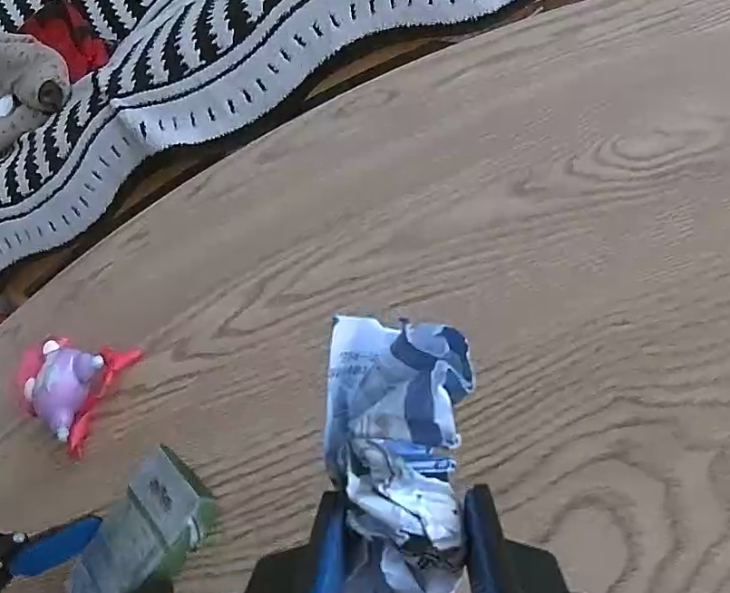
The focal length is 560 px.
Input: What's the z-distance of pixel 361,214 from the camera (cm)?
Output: 32.8 cm
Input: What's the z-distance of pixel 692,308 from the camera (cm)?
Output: 19.6 cm
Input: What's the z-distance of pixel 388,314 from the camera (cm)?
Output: 26.8 cm
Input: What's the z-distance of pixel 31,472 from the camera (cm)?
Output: 34.3 cm
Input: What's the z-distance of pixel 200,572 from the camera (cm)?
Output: 22.5 cm
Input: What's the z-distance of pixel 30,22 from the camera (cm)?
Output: 114.9 cm
